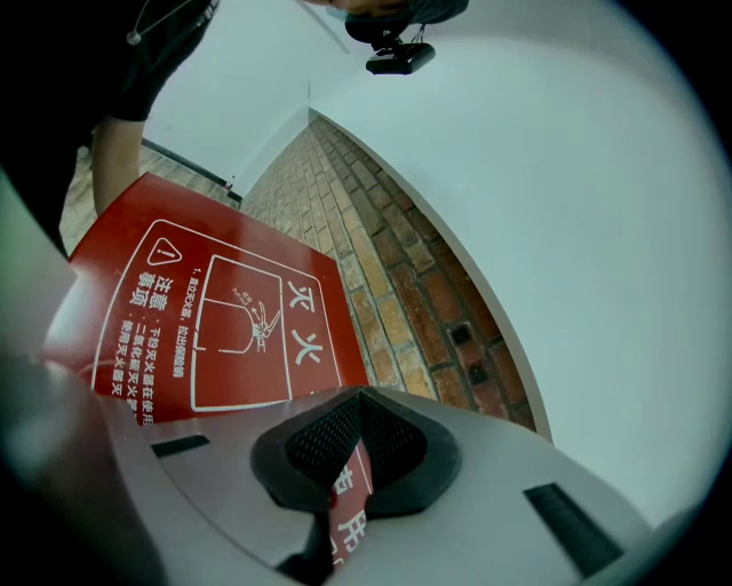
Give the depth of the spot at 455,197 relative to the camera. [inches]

It's roughly 8.3 in from the lens.

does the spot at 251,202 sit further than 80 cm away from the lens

Yes.

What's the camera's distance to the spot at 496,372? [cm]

The camera is 24.7 cm from the spot at 496,372.

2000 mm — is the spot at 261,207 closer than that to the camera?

Yes.

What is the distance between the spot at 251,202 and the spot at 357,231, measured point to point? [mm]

Approximately 1655 mm.

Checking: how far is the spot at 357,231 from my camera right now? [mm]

502 mm from the camera.

